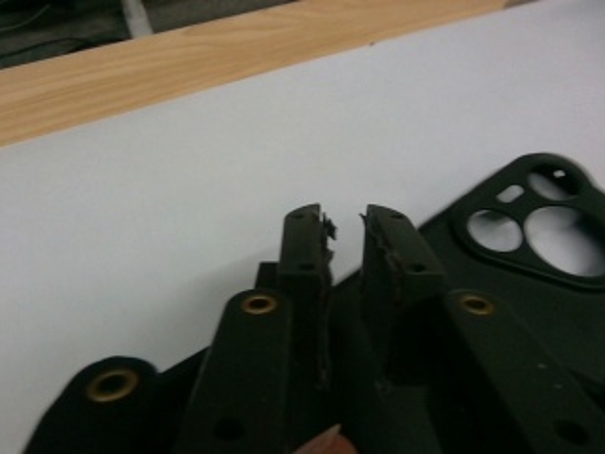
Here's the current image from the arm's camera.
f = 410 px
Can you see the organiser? No
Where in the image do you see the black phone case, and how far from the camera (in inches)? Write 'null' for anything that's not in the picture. (x=566, y=275), 5 inches
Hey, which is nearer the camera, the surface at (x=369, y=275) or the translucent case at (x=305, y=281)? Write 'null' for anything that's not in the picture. null
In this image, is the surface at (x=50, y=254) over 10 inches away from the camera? No
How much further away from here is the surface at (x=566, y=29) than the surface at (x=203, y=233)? Around 3 inches
